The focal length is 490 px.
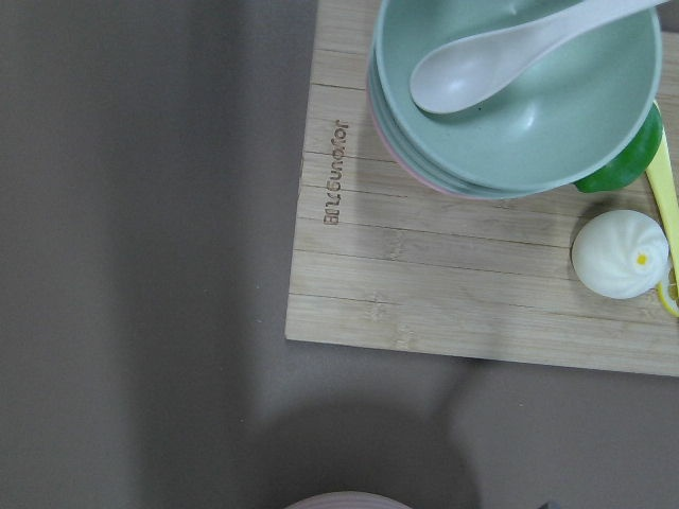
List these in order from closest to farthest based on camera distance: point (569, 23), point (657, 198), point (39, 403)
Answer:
point (569, 23)
point (657, 198)
point (39, 403)

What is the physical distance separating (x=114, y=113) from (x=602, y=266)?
343mm

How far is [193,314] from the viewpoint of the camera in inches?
13.97

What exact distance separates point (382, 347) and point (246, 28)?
0.240 meters

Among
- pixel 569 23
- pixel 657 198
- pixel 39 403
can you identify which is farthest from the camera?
pixel 39 403

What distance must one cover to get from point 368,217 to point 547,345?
158 mm

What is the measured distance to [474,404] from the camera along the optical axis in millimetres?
368

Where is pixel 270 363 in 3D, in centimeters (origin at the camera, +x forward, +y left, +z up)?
(36.0, 5.2, -8.1)

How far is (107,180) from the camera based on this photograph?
1.127 feet

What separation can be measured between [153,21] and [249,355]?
242 mm

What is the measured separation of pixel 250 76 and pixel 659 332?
13.49 inches

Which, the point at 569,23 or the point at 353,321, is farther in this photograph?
the point at 353,321

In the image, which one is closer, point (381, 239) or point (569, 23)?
point (569, 23)

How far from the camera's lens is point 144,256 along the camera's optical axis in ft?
1.147

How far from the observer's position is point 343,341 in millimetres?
345

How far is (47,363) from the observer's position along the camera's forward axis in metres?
0.355

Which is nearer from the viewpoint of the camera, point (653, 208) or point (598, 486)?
point (653, 208)

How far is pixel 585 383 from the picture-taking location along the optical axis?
36.8 centimetres

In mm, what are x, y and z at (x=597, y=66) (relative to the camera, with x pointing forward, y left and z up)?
(254, -133, 97)

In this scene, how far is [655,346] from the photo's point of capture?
13.92 inches

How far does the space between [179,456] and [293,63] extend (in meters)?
0.297

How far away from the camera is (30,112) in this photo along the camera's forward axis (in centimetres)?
33.7

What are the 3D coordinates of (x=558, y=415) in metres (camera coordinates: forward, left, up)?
(0.370, -0.164, -0.123)
